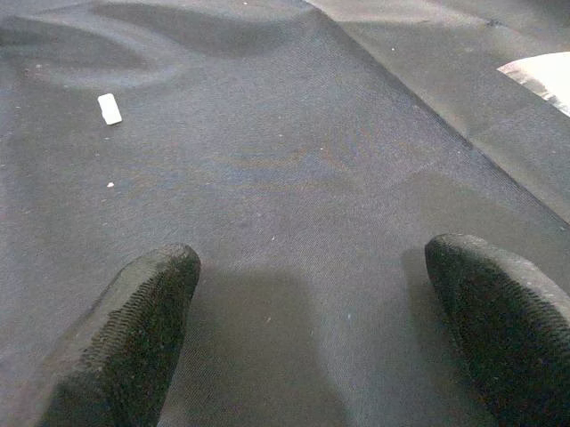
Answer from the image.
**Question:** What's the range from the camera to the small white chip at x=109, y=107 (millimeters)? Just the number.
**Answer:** 176

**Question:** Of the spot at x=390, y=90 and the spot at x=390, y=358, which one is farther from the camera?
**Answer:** spot at x=390, y=90

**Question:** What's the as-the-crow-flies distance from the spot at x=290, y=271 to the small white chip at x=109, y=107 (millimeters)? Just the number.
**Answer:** 127

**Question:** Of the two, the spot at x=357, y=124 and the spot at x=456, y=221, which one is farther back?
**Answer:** spot at x=357, y=124

